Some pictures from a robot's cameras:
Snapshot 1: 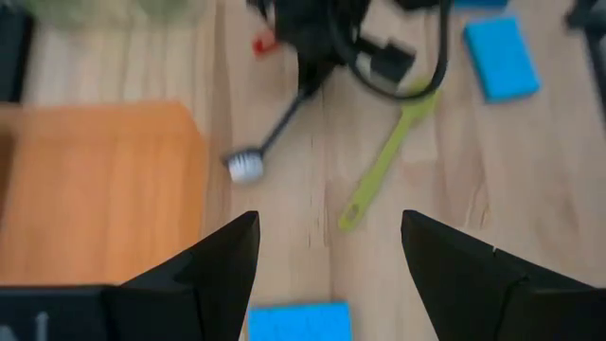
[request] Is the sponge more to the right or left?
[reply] right
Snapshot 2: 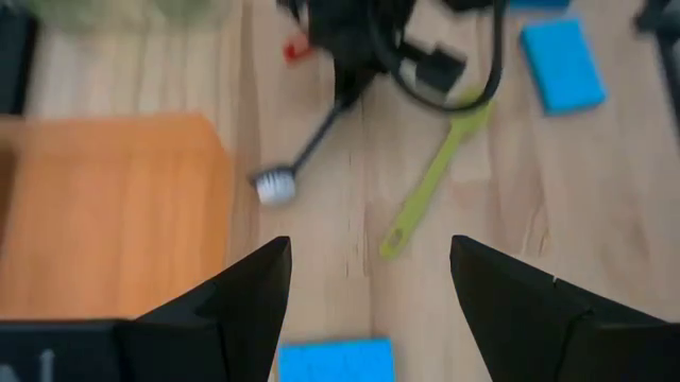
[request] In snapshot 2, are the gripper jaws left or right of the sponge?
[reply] left
